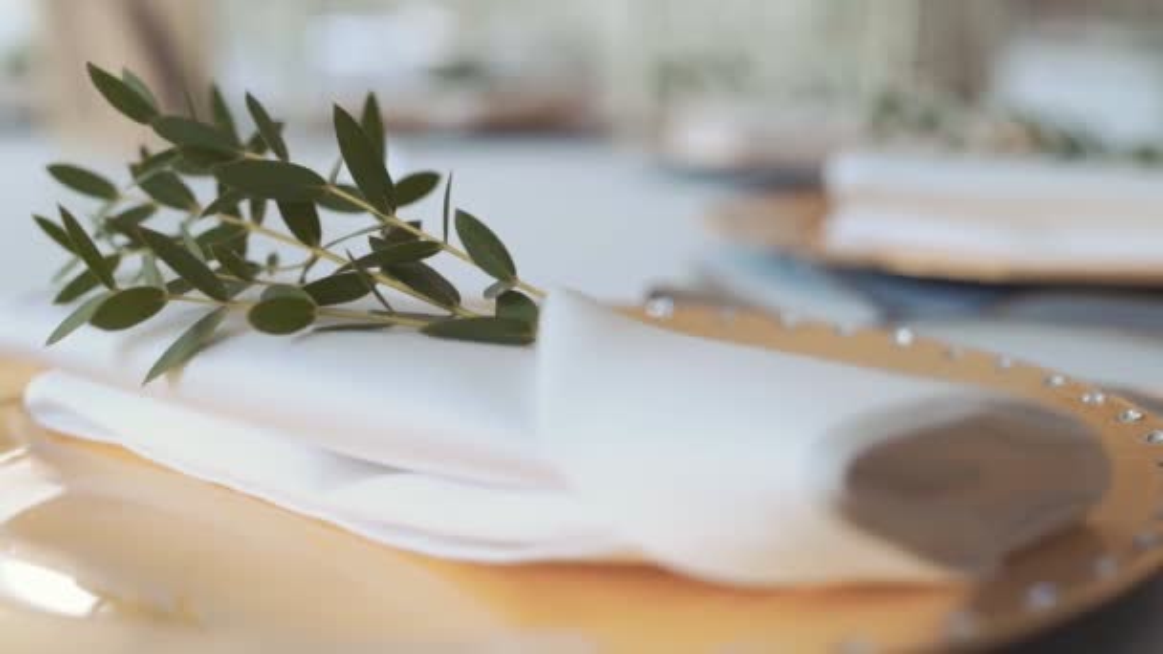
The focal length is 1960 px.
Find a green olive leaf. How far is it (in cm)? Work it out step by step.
Pixel: (272, 180)
Edges: (215, 171), (326, 186)
Size in the image = √((326 − 215)² + (186 − 171)²) = 112 px
True size ≈ 3.1 cm
Distance from the camera = focal length × true size ÷ size in the image = 1960 × 3.1 ÷ 112 = 54.2 cm
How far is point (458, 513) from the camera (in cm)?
48.7
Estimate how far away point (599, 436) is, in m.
0.460
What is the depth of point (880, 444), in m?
0.440
